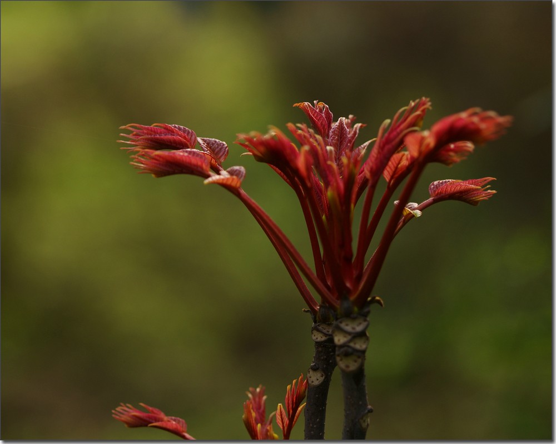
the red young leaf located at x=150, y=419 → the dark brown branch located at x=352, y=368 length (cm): 9.9
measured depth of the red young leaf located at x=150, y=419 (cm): 32.7
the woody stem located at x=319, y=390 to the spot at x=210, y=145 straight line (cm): 11.3
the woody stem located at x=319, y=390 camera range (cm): 31.2
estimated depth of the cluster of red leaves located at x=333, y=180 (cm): 28.2
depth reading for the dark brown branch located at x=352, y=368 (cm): 28.5
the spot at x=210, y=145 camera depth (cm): 32.0
